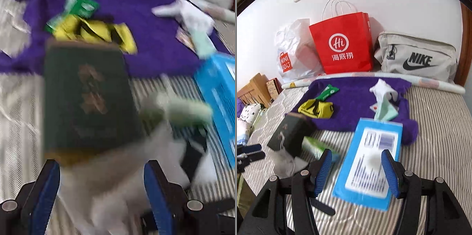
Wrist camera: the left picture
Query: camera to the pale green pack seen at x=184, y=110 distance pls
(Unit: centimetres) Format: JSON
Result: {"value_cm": 20.7}
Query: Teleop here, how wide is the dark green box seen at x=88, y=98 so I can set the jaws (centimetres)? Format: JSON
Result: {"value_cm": 7.5}
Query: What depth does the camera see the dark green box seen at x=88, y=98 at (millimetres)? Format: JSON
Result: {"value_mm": 167}
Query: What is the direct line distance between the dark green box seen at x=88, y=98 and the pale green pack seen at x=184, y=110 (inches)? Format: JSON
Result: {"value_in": 4.1}
